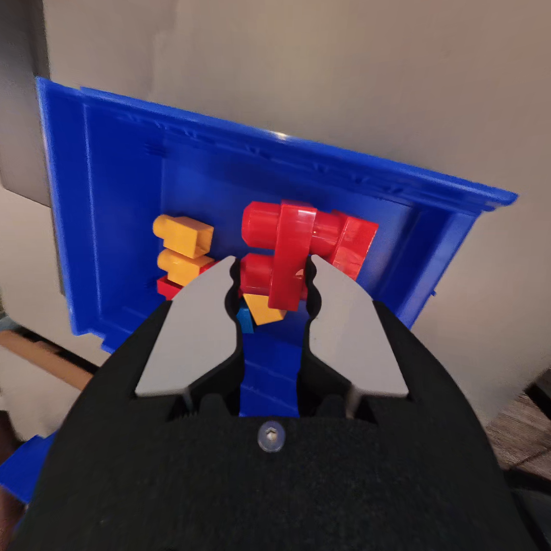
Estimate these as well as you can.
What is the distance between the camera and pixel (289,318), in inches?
10.6 in

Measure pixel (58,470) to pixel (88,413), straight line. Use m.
0.011 m

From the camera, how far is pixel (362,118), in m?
0.190 m

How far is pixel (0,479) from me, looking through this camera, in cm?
39.5 cm

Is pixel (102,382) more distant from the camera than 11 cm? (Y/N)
N

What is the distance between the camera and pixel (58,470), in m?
0.047 m

